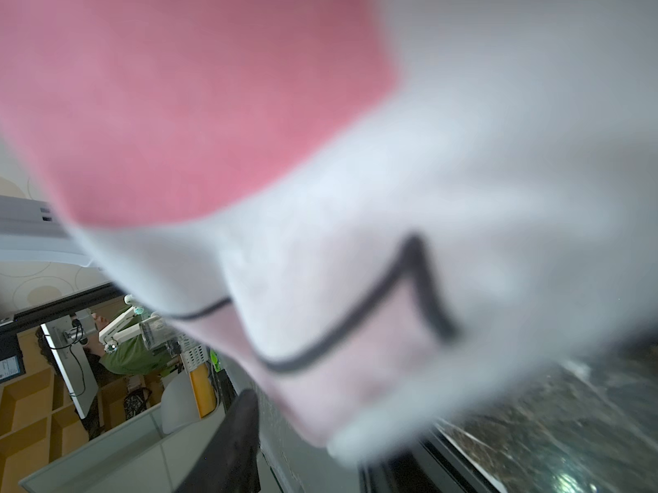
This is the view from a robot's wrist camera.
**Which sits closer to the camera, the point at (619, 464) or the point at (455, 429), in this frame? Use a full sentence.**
For the point at (619, 464) versus the point at (455, 429), closer to the camera is the point at (619, 464).

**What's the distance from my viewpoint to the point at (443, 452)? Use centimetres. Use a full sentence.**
The distance from the camera to the point at (443, 452) comes out to 17.2 centimeters.

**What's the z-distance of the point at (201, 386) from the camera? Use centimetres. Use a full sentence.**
The photo places the point at (201, 386) at a depth of 100.0 centimeters.

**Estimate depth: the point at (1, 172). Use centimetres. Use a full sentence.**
From the viewpoint of this photo, the point at (1, 172) is 44.7 centimeters away.

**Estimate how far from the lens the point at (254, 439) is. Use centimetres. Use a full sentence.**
The point at (254, 439) is at a depth of 8.4 centimeters.

